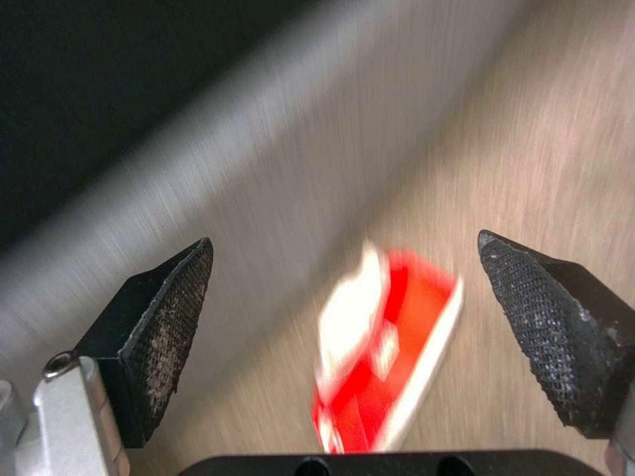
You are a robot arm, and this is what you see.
What distance separates the spot at x=567, y=344 from the camera in meters? A rough figure will do. About 0.08 m from the camera.
How far back from the lens is the spot at x=583, y=354 in meters? A rough figure will do. The spot at x=583, y=354 sits about 0.08 m away.
